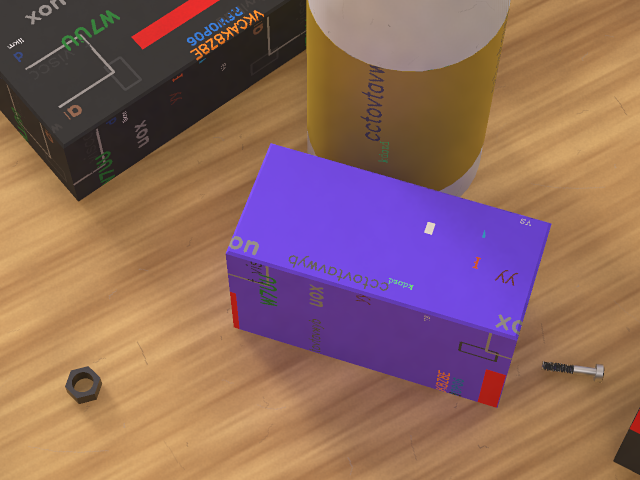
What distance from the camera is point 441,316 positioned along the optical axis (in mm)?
420

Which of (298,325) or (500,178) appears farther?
(500,178)

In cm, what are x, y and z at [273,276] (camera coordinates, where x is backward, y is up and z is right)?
(-43.2, -1.1, -1.3)

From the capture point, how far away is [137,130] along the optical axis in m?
0.488

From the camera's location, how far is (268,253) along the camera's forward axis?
0.429 meters

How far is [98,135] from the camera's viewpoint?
1.555 feet

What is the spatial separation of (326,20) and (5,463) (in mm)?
166

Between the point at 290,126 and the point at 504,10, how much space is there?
11.4 centimetres

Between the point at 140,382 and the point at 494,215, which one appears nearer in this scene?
the point at 494,215

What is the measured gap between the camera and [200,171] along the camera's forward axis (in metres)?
0.502

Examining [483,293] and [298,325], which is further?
[298,325]

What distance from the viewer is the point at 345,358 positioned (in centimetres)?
46.6

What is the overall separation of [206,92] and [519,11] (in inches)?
4.68

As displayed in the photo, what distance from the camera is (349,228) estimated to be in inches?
17.04

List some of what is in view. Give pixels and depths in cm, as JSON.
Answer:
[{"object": "box", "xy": [383, 273], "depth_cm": 42.6}]

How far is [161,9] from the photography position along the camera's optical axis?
0.490 m

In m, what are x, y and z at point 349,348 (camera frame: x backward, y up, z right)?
(-0.459, -0.033, 0.009)

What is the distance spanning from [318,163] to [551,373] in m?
0.100
